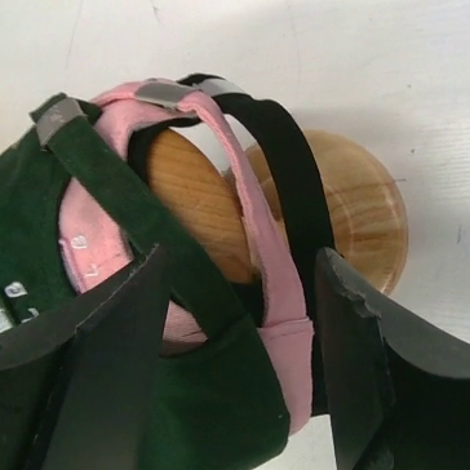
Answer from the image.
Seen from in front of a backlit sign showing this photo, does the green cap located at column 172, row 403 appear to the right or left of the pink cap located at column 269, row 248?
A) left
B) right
A) left
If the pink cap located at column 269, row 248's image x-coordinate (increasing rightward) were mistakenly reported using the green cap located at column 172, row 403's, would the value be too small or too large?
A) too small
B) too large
A) too small
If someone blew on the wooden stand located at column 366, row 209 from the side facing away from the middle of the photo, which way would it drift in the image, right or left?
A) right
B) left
B) left
